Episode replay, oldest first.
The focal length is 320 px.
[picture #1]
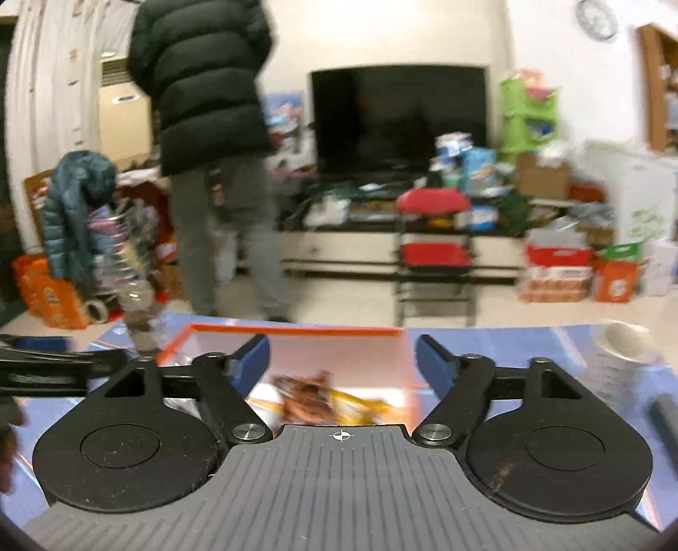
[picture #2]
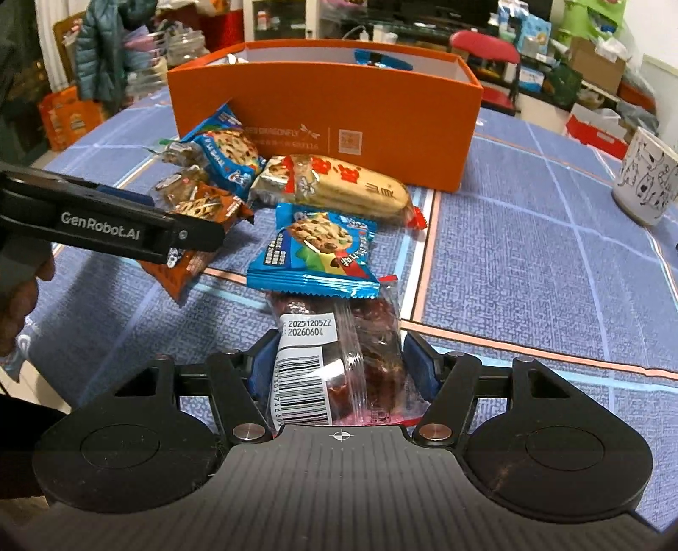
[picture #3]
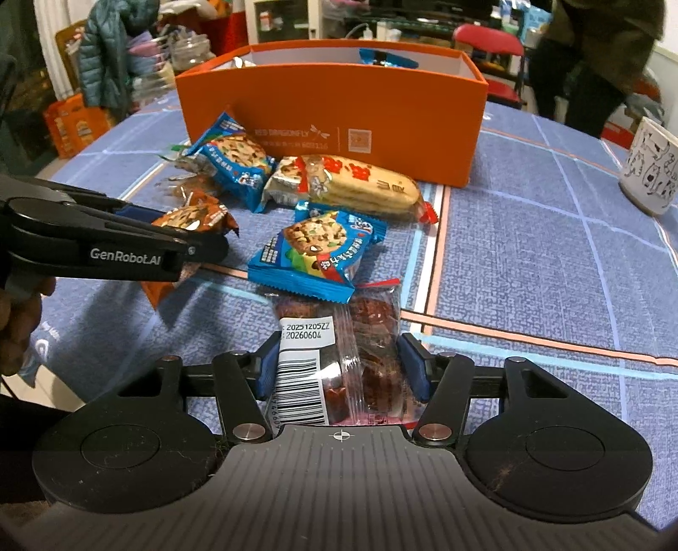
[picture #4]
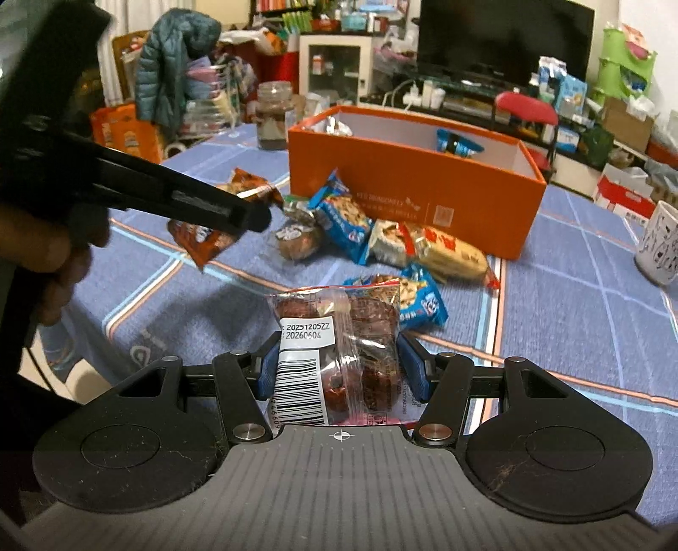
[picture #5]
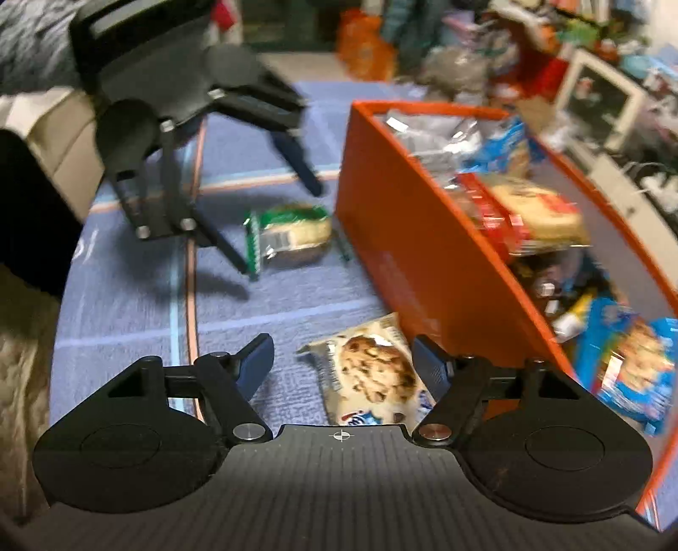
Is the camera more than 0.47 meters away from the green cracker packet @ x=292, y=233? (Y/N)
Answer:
N
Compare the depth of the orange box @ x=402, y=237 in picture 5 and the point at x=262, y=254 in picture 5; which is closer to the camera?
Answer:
orange box @ x=402, y=237 in picture 5
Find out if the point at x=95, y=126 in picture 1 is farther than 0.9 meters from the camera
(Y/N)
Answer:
Y
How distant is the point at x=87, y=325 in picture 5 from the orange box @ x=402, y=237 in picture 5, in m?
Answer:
0.23
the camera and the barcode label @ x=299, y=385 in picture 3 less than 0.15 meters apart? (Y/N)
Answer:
Y
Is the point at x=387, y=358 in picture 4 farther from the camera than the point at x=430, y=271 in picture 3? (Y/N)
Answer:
N
